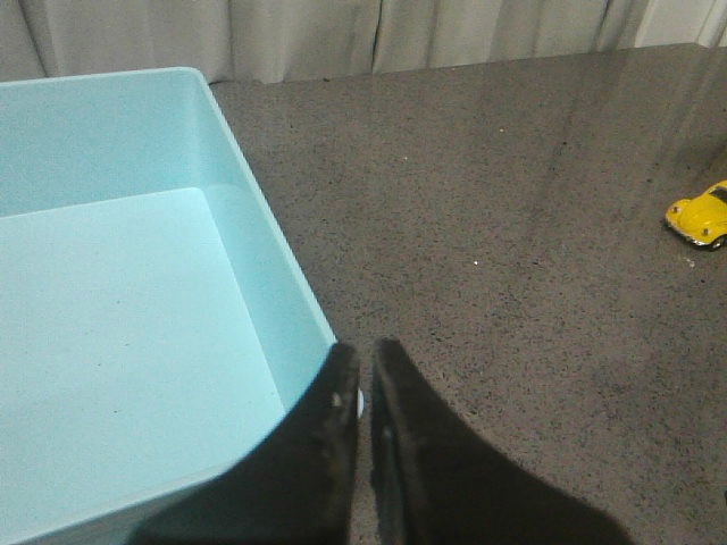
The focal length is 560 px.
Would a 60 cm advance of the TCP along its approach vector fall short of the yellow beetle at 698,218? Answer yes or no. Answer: no
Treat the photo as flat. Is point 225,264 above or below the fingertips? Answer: above
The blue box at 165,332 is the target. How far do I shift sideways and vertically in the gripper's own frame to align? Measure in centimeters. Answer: 12 cm left; 10 cm down
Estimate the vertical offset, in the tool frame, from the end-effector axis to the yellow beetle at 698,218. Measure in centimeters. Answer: 6 cm down
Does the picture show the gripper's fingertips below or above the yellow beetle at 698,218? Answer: below
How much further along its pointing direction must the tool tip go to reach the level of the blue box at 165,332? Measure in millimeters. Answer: 217 mm
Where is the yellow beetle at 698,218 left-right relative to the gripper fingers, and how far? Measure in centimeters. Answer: 27 cm right
